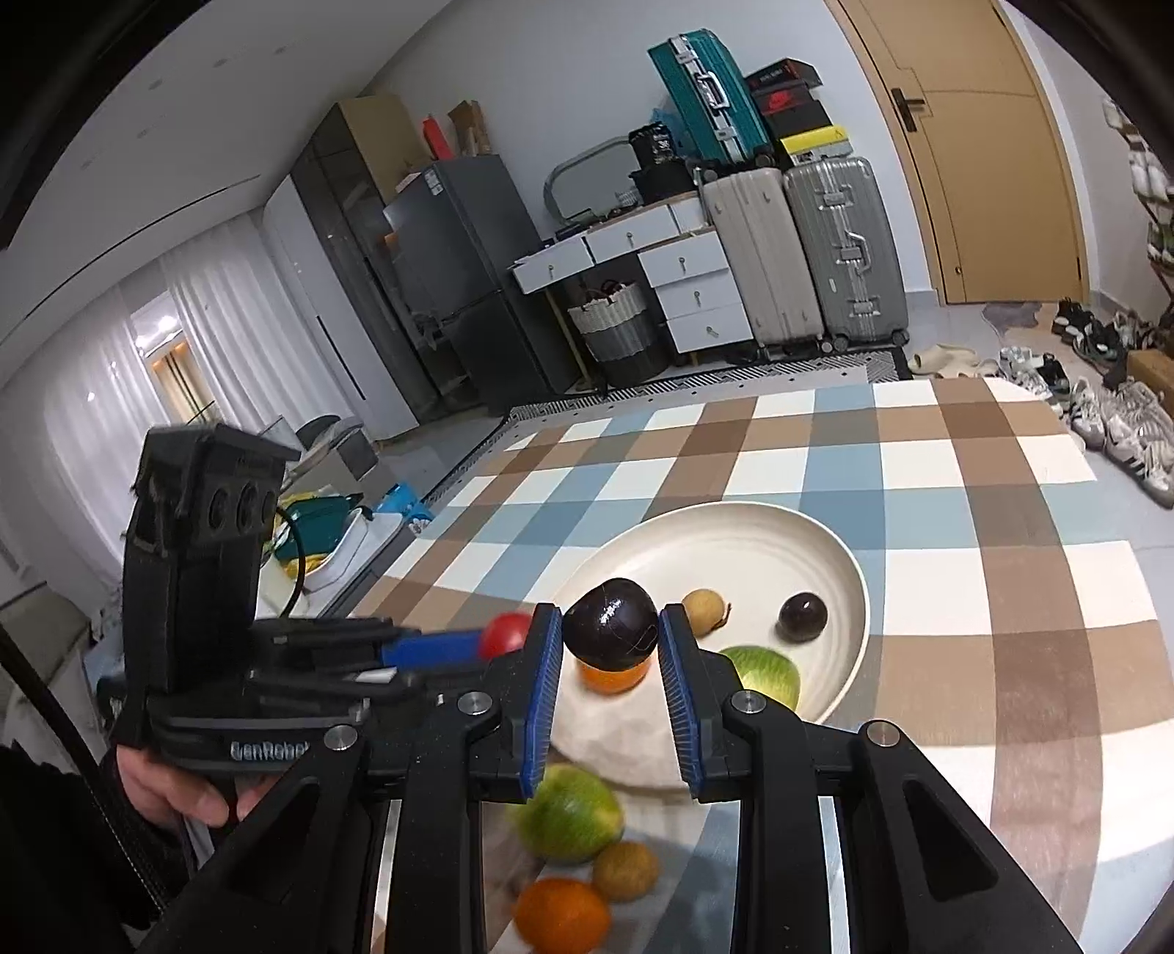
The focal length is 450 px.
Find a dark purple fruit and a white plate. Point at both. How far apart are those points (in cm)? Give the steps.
Dark purple fruit: pixel (609, 630), depth ≈ 12.4 cm
White plate: pixel (760, 555), depth ≈ 29.0 cm
Gap across the image ≈ 10.2 cm
Depth gap = 29.0 - 12.4 = 16.6 cm
Distance = √(gap across the image² + depth gap²) = √(10.2² + 16.6²) = 19.5 cm
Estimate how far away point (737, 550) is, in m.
0.302
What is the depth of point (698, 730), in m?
0.076
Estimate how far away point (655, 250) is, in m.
1.655
